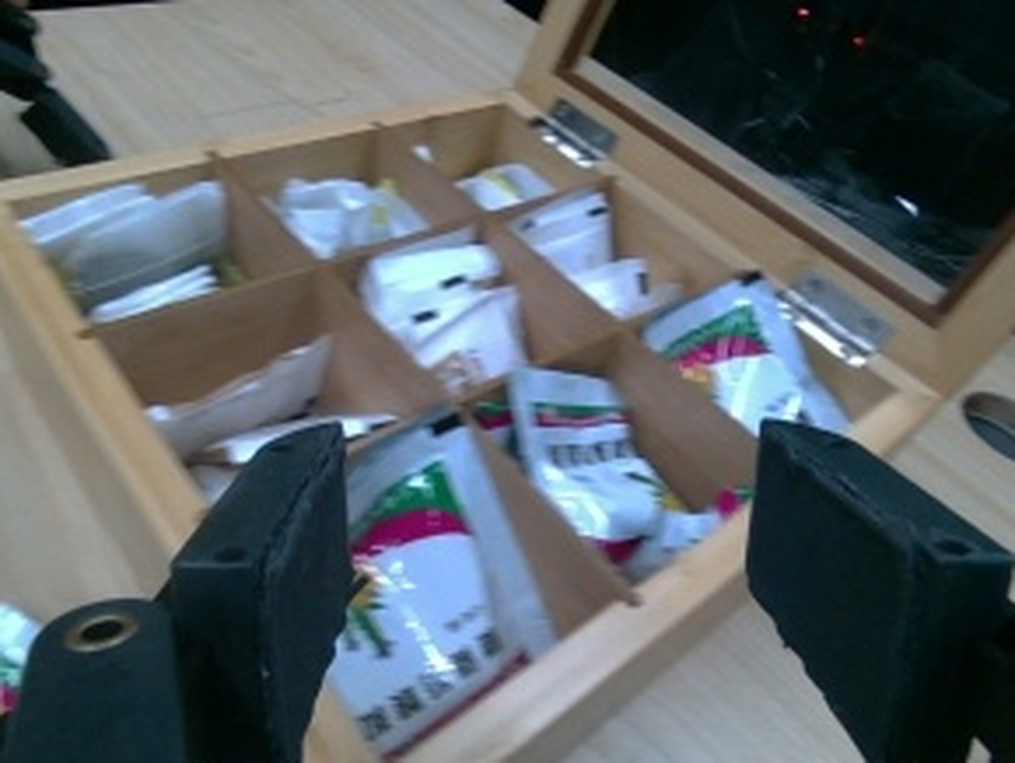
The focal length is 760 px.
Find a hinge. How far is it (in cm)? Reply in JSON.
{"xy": [834, 320], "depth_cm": 27.1}
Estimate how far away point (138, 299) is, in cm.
24.2
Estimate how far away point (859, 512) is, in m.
0.08
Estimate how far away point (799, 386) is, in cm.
26.2
